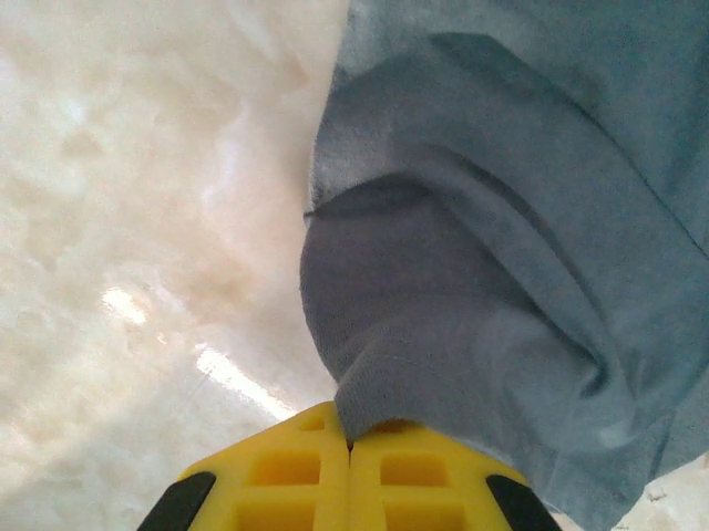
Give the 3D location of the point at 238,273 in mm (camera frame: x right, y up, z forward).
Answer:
(-41, -2, 166)

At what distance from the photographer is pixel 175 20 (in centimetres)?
14.6

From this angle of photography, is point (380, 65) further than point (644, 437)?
No

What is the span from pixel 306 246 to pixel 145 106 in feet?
0.243

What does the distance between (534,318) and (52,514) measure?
216 mm

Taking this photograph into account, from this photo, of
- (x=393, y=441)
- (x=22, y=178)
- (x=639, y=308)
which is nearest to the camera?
(x=393, y=441)

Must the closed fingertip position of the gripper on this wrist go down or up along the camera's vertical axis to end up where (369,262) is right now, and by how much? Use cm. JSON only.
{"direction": "up", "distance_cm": 3.7}

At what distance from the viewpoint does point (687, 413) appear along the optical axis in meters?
0.192

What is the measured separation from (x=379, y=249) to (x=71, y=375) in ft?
0.425

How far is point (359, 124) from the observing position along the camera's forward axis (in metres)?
0.155

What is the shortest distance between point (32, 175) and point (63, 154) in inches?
0.54

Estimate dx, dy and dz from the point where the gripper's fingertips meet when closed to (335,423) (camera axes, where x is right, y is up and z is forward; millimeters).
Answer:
(-3, 6, -13)

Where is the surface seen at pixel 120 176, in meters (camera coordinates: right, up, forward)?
(-0.081, 0.033, 0.155)

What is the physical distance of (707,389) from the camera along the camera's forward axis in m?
0.189

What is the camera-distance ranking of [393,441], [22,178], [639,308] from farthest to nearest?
[639,308]
[22,178]
[393,441]

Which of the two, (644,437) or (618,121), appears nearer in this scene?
(618,121)

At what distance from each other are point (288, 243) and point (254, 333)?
0.125ft

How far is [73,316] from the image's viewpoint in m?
0.164

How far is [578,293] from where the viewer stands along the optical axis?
17.2cm

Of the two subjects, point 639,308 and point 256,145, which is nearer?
point 256,145

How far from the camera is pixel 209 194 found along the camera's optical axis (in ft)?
0.521

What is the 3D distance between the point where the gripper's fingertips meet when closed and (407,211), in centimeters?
9.1

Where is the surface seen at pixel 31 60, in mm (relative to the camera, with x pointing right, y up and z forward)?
(-106, 70, 145)

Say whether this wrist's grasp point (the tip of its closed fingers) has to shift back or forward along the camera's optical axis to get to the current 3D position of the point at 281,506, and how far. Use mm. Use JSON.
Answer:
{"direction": "back", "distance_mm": 35}

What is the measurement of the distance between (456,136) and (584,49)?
55mm

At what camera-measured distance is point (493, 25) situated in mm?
152

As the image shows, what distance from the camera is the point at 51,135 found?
0.150m
